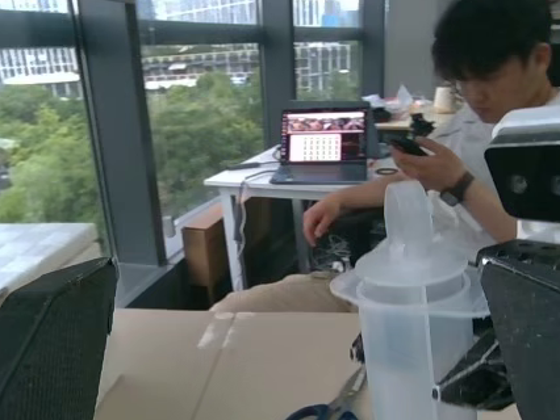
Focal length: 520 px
sensor-to-spot at pixel (x=76, y=303) distance (cm) = 7.8
direct distance the spot at pixel (x=460, y=188)–the spot at pixel (x=443, y=78) (cm) = 20.6
the spot at pixel (x=556, y=112) depth from viewpoint (cm) = 22.6
which nearer the spot at pixel (x=38, y=399) vs the spot at pixel (x=519, y=0) = spot at pixel (x=38, y=399)
dist the spot at pixel (x=76, y=303) to the spot at pixel (x=556, y=112) (cm) = 21.5
the spot at pixel (x=443, y=78) depth (from camera) (cm) = 97.8
the spot at pixel (x=460, y=188) distance from viewpoint (cm) = 93.8
measured depth of the spot at pixel (x=504, y=38) (cm) = 93.1
